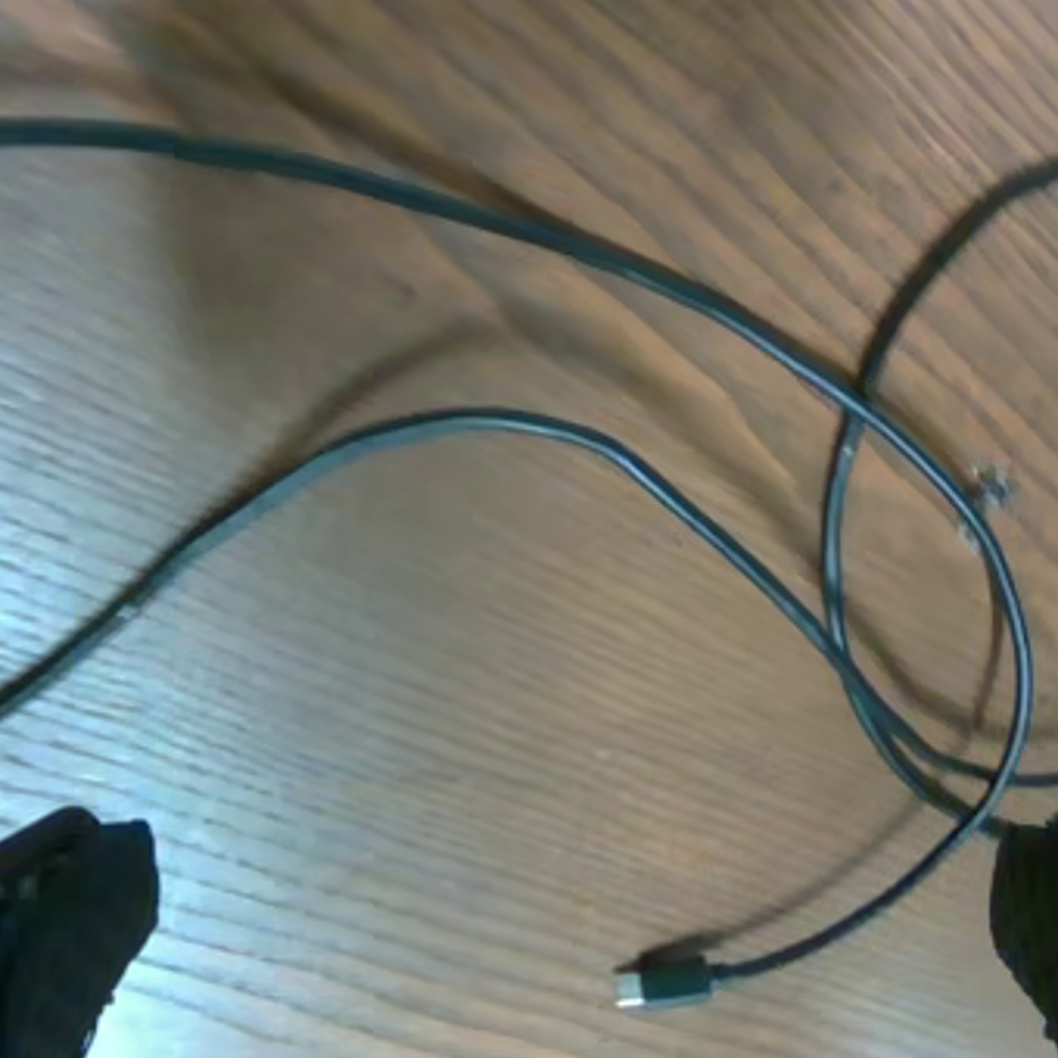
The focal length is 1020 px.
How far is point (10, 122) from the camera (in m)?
0.179
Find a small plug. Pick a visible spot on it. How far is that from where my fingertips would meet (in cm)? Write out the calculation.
Where the fingertips would meet: at (569, 872), depth ~ 9.5 cm
Small plug: at (673, 981), depth ~ 29.1 cm
Ahead = object depth - fingertip depth = 29.1 - 9.5 = 19.6 cm
Right of the fingertips ~ 2.8 cm
Down from the fingertips ~ 10.1 cm
Straight-line distance = sqrt(ahead**2 + right**2 + down**2) = sqrt(19.6**2 + 2.8**2 + 10.1**2) = 22.2 cm
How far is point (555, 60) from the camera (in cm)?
21.3
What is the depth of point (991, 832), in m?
0.330
